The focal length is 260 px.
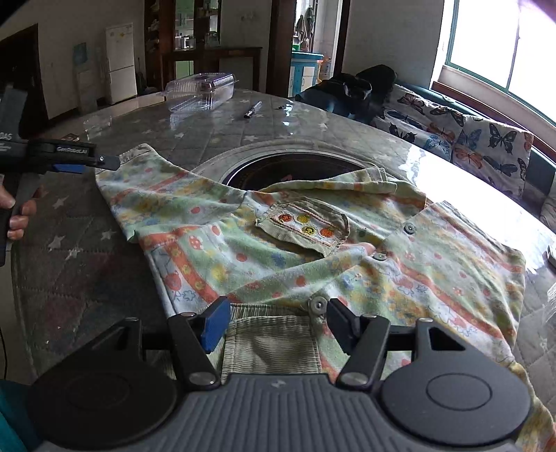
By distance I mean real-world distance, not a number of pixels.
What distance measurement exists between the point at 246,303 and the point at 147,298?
79 millimetres

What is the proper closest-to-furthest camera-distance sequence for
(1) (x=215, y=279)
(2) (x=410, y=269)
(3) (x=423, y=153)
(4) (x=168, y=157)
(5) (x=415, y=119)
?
(1) (x=215, y=279) < (2) (x=410, y=269) < (4) (x=168, y=157) < (3) (x=423, y=153) < (5) (x=415, y=119)

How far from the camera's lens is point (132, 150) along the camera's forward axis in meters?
0.352

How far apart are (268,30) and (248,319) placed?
2.840 m

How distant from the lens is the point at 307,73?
3.007m

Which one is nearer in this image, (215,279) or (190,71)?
(215,279)

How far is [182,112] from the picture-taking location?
20.43 inches

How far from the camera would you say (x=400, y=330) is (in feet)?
0.274

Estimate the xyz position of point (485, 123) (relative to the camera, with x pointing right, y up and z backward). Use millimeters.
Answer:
(1368, 772, -1149)

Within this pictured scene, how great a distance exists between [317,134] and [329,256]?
0.311 metres

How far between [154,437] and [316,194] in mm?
277

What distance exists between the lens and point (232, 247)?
0.219m

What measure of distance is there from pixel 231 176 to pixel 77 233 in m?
0.202

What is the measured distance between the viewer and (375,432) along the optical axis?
3.8cm

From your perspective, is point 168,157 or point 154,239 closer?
point 154,239

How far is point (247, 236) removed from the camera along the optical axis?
23.2 centimetres

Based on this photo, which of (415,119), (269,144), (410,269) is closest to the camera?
(410,269)

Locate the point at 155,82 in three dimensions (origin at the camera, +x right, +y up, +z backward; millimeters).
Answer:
(-2130, 2764, -3538)

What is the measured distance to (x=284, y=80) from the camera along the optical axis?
2423mm

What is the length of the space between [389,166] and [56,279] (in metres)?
0.465

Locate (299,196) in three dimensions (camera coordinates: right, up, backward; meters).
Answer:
(0.024, 0.048, -0.281)

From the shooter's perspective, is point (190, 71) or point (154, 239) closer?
point (154, 239)

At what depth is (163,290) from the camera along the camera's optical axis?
0.576ft
